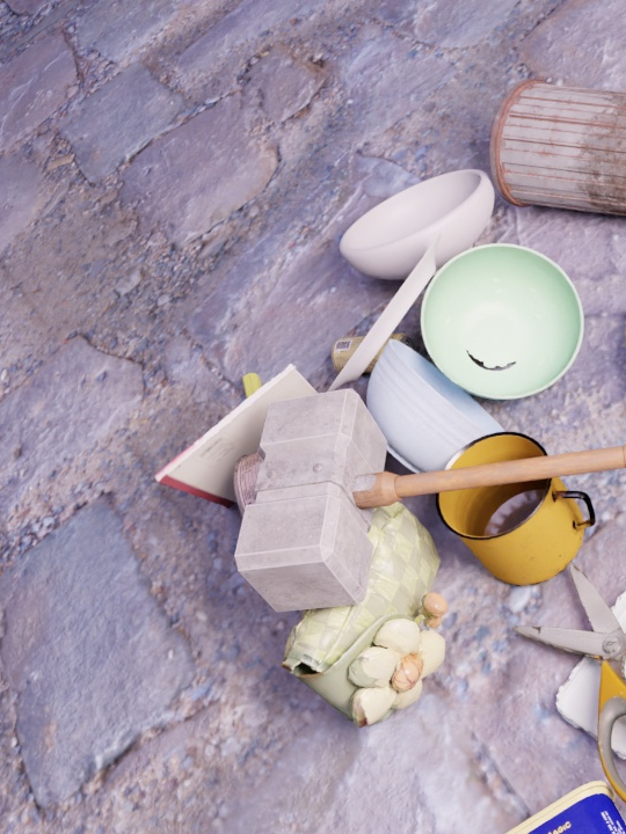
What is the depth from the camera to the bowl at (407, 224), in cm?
114.0
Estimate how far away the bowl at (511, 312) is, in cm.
100.9
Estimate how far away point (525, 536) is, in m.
0.84
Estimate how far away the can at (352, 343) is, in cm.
110.8
